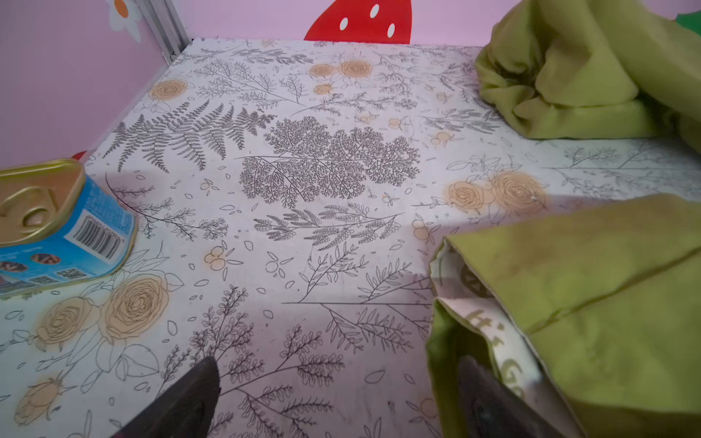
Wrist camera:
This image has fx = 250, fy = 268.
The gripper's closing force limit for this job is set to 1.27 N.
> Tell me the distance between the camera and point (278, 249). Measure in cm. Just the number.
16.6
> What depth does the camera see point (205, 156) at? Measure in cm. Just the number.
21.4
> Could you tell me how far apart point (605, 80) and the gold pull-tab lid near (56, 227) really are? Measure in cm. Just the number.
35.1
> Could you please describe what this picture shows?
A table covered with a floral and fern patterned cloth holds a blue and gold tin on the left and green fabric items on the right, with dark gripper fingers at the bottom edge.
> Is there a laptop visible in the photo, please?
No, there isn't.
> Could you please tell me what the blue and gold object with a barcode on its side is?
It is a tin can with a pull tab on top.
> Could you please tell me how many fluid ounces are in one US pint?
There are 16 US fluid ounces in one US pint.
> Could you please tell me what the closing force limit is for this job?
The closing force limit is 1.27 N.
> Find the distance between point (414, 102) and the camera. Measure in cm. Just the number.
25.1
